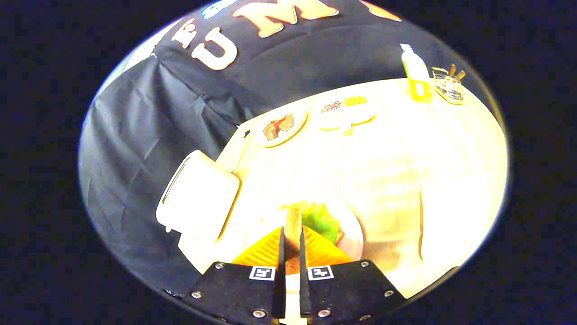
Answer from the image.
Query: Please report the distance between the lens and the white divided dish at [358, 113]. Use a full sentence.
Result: In camera coordinates, the white divided dish at [358, 113] has a depth of 31.0 centimetres.
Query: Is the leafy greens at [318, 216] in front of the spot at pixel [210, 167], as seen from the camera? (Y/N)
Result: Y
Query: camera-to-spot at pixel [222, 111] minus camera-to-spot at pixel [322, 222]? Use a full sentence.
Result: The front-to-back separation from the spot at pixel [322, 222] back to the spot at pixel [222, 111] is 69.8 centimetres.
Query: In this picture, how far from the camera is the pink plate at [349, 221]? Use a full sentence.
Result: From the viewpoint of this photo, the pink plate at [349, 221] is 17.6 centimetres away.
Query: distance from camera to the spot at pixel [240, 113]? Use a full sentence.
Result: The spot at pixel [240, 113] is at a depth of 94.2 centimetres.
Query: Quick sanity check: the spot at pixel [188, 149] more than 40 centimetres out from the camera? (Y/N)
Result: Y
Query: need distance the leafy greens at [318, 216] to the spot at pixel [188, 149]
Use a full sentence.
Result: The straight-line distance between the leafy greens at [318, 216] and the spot at pixel [188, 149] is 96.8 centimetres.
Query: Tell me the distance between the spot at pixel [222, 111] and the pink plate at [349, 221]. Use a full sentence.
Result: Taking depth into account, the spot at pixel [222, 111] and the pink plate at [349, 221] are 106.0 centimetres apart.
